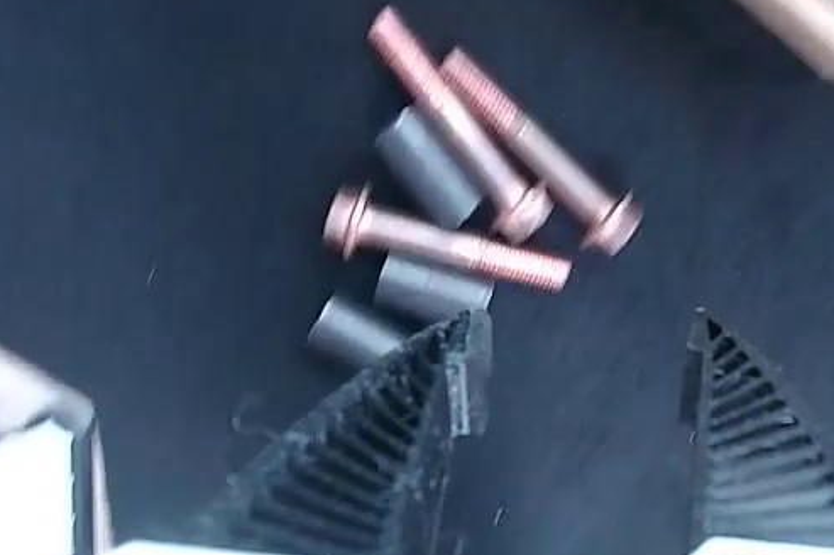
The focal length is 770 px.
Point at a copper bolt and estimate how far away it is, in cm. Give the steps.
Pixel: (521, 203)
Endpoints: (386, 7), (534, 231)
Apparent span = sqrt((534 - 386)^2 + (231 - 7)^2) = 268 px
True span ≈ 8.3 cm
Depth = focal length * true span / apparent span = 770 * 8.3 / 268 = 23.8 cm
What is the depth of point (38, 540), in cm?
25.5
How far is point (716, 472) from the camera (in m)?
0.09
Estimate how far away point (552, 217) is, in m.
0.25
